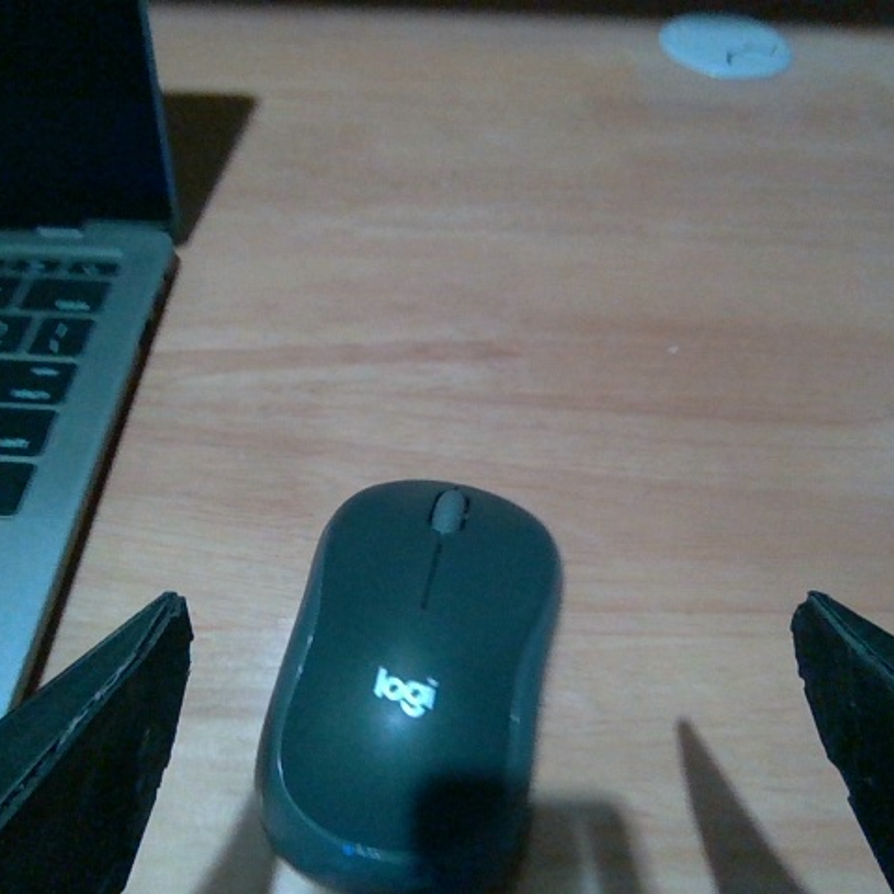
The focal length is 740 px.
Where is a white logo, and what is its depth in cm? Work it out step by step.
Location: (405, 690)
Opposite edges: (375, 687), (433, 702)
Span in pixels = √((433 - 375)² + (702 - 687)²) = 60 px
Real span ≈ 1.1 cm
Depth = focal length × real span / span in pixels = 740 × 1.1 / 60 = 13.6 cm
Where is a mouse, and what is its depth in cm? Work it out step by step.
Location: (416, 643)
Opposite edges: (279, 670), (539, 709)
Span in pixels = √((539 - 279)² + (709 - 670)²) = 263 px
Real span ≈ 5.3 cm
Depth = focal length × real span / span in pixels = 740 × 5.3 / 263 = 14.9 cm
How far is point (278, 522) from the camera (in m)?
0.20
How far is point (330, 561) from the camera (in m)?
0.16
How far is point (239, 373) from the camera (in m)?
0.23
